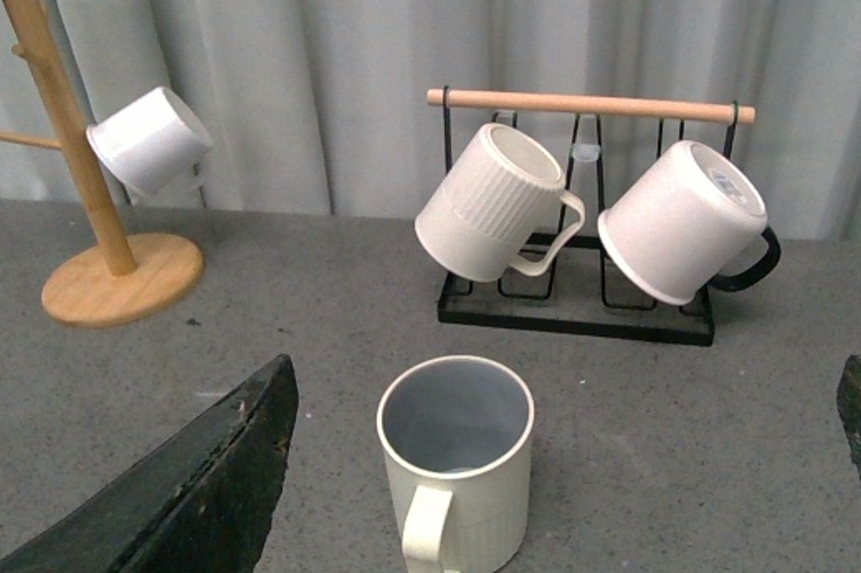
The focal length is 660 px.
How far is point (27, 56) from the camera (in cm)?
47.2
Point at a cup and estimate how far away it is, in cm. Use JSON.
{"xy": [455, 418], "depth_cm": 40.1}
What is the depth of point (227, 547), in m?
0.08
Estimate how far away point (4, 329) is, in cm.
54.3
